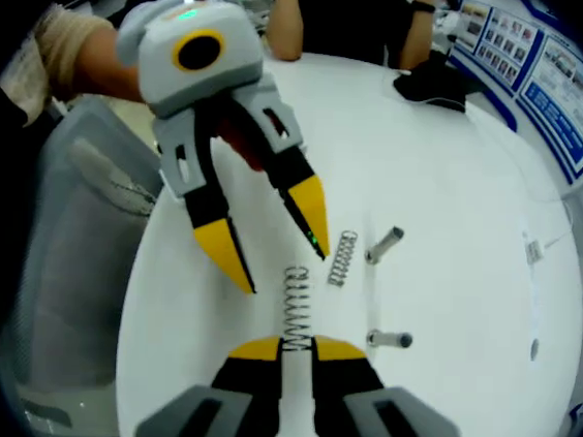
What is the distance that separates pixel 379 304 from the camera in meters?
0.18

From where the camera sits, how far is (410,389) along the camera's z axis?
13.6 cm

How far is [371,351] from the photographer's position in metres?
0.16

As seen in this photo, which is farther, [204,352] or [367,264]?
[367,264]

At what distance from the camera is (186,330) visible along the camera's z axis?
6.44 inches

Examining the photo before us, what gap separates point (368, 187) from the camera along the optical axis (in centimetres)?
24.5

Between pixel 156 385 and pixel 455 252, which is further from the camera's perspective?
pixel 455 252

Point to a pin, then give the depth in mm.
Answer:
[381,246], 171 mm

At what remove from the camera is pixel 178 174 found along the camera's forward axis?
0.380ft

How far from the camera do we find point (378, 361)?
154mm

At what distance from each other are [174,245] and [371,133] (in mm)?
303

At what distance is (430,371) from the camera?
0.14 meters

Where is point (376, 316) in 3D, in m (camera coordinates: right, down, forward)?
(0.078, 0.089, 0.174)

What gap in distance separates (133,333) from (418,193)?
0.37 m

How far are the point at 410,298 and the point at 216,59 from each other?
24.7 cm

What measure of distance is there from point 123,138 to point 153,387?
0.27 metres

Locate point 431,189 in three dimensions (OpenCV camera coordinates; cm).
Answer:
(18.9, -4.3, 25.0)
